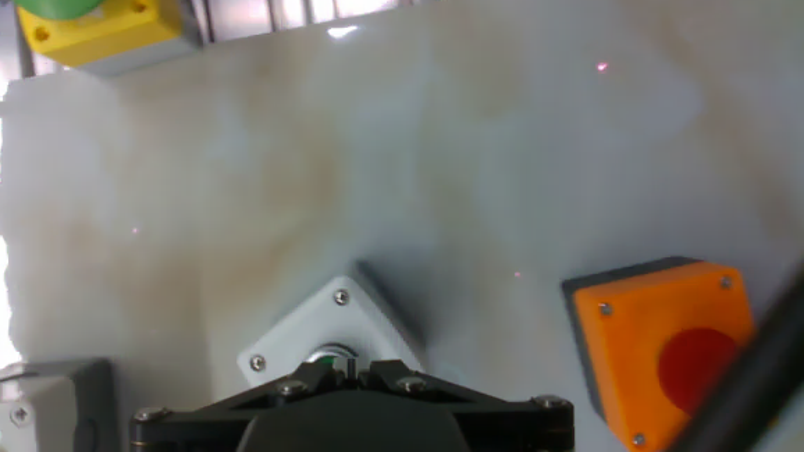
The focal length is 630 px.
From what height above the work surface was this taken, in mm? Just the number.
373

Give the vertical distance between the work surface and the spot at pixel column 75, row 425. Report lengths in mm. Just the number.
48

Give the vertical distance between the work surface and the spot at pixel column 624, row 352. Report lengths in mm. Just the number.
62

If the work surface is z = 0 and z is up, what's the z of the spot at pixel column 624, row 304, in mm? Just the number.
61

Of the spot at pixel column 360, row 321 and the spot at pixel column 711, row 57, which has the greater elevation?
spot at pixel column 360, row 321

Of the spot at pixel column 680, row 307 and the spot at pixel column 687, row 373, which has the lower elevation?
spot at pixel column 680, row 307

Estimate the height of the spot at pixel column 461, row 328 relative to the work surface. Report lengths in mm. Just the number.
0

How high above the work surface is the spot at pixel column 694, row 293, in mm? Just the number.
62

